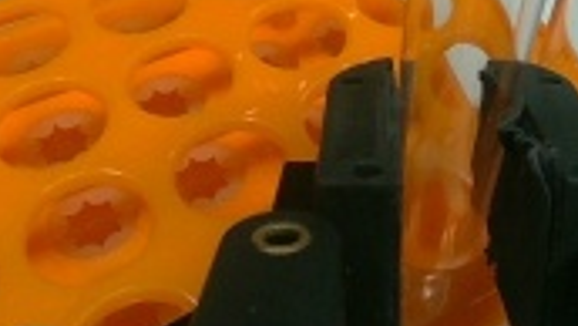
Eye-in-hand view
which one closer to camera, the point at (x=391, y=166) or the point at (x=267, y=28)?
the point at (x=391, y=166)
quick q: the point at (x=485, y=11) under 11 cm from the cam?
yes
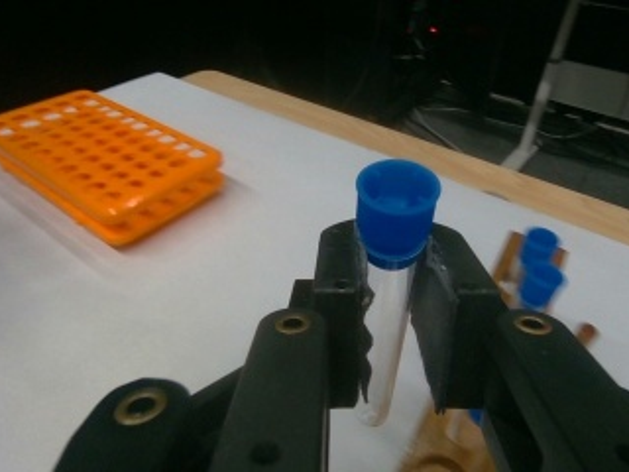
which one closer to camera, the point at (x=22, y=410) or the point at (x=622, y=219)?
the point at (x=22, y=410)
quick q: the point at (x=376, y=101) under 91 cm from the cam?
no
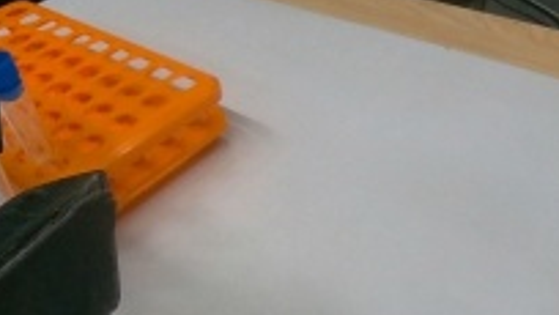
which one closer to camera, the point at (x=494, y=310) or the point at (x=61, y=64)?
the point at (x=494, y=310)
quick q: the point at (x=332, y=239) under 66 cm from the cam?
yes
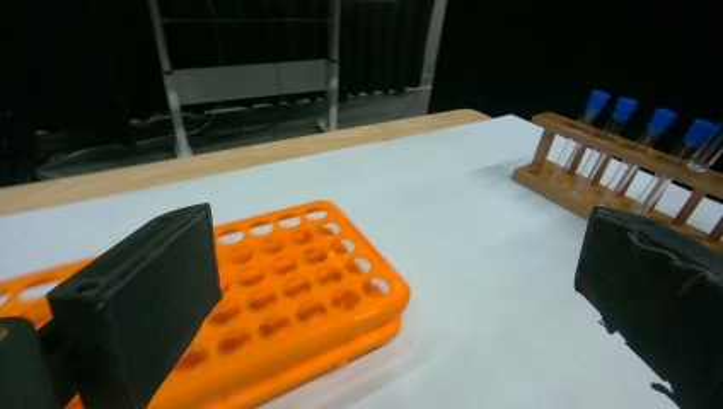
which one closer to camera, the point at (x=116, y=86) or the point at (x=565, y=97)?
the point at (x=565, y=97)
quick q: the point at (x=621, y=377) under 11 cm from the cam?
no
